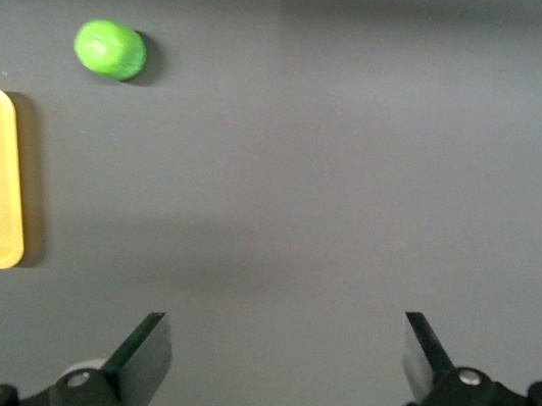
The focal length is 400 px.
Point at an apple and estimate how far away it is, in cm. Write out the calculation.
Pixel: (109, 49)
Edges: (102, 74), (119, 23)
Size in the image = sqrt((119 - 102)^2 + (74 - 23)^2) = 54 px
Physical size ≈ 6.9 cm
Distance = focal length * physical size / size in the image = 400 * 6.9 / 54 = 51.1 cm
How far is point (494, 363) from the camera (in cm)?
61.1
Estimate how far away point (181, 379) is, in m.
0.63
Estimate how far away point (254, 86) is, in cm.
55.4
